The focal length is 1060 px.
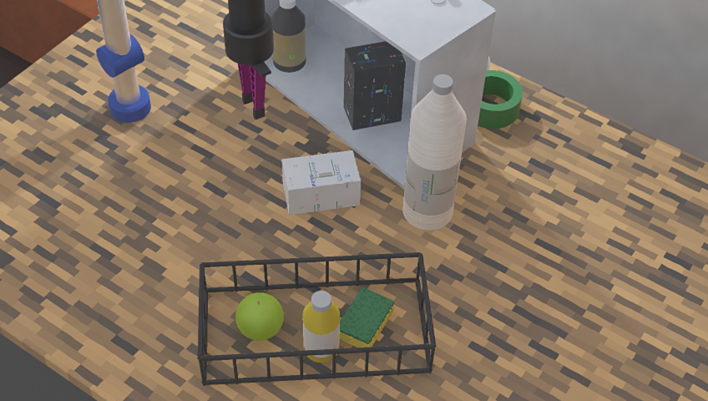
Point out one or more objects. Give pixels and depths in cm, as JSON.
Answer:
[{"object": "bottle", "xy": [289, 37], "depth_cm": 200.3}]

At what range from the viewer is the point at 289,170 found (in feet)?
6.001

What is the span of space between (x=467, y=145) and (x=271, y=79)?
40.4 cm

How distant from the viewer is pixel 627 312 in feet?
5.696

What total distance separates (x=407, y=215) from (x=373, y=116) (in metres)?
0.226

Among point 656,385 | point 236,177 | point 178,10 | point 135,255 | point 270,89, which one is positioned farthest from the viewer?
point 178,10

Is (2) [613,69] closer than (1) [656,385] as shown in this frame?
No

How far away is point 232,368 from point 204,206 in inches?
13.15

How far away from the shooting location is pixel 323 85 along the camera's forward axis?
205.1cm

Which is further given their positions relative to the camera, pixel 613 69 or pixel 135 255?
pixel 613 69

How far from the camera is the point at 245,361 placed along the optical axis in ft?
5.445

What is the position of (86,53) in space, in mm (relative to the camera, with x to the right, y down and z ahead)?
(-531, -292, 2108)

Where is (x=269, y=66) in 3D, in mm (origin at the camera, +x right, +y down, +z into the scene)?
(-166, -262, 2082)

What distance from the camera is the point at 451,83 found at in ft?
5.333

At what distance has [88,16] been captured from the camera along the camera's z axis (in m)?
2.785

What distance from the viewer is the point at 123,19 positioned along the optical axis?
182.5cm

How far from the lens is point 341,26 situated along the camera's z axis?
2099 millimetres

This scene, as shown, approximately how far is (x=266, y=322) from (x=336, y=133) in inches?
18.38
